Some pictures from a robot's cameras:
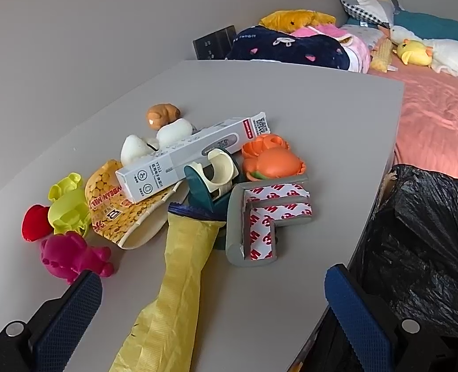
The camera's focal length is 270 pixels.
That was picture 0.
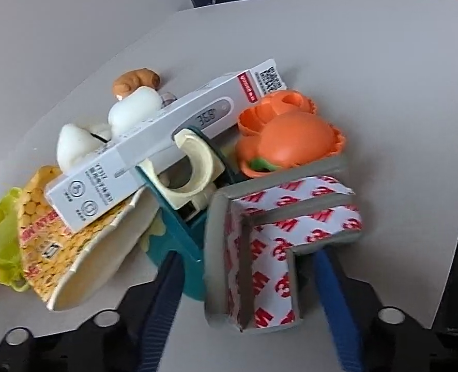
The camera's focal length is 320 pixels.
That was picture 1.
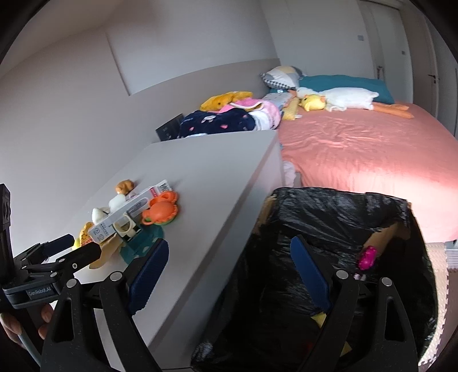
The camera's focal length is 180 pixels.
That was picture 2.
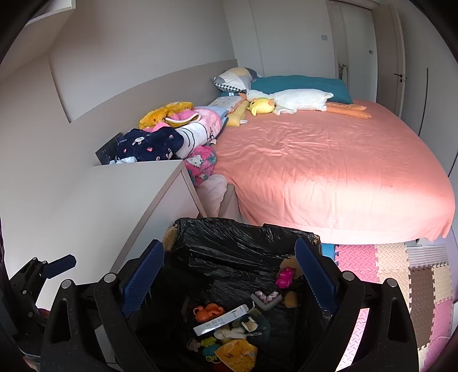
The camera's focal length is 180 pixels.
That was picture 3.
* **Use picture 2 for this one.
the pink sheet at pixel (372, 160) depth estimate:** 0.601m.
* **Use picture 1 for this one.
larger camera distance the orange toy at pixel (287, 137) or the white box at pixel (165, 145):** The white box.
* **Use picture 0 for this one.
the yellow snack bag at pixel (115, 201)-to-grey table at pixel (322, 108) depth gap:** 0.096m.
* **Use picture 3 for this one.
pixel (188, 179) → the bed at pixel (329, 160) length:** 0.681m.
